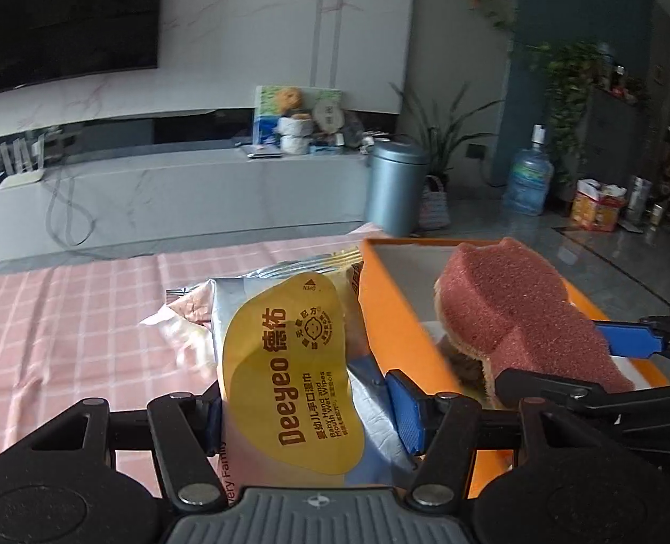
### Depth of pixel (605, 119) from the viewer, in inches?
85.1 in

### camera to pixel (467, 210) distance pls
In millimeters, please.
2197 mm

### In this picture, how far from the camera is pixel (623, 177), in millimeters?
2546 mm

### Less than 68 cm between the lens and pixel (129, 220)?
No

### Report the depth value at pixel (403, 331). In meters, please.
0.316 m

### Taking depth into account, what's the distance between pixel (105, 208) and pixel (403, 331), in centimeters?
142.6 cm

